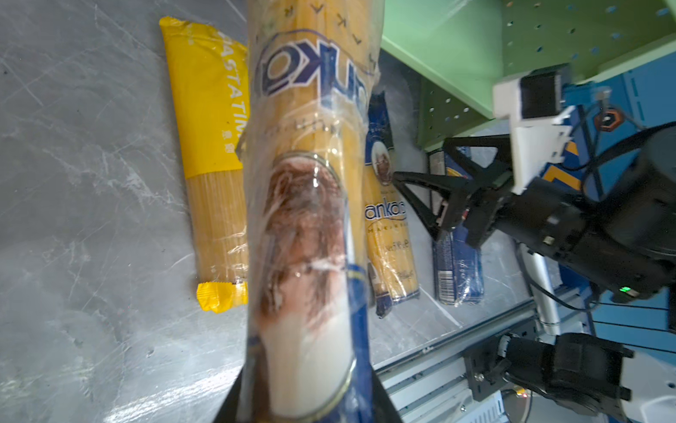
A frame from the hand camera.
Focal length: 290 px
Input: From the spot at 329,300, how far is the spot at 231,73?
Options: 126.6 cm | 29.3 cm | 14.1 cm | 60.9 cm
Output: 29.3 cm
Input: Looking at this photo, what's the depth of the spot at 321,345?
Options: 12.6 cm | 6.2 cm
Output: 6.2 cm
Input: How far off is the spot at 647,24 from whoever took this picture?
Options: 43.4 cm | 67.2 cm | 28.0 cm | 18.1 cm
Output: 28.0 cm
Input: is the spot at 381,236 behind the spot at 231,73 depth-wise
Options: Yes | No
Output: Yes
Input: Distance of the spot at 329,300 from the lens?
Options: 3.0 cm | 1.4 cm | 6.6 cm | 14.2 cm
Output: 6.6 cm
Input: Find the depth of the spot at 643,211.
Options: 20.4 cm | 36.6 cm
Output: 20.4 cm
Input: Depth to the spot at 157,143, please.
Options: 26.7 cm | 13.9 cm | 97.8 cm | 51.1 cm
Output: 26.7 cm
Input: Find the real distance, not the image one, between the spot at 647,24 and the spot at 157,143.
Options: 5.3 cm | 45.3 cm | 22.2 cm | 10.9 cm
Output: 45.3 cm
